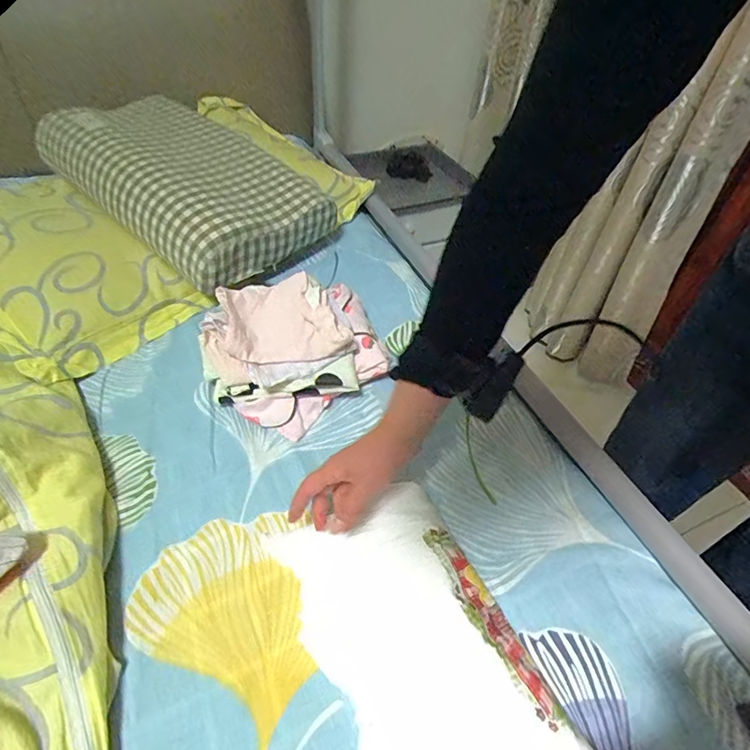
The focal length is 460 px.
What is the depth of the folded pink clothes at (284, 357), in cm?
64.4
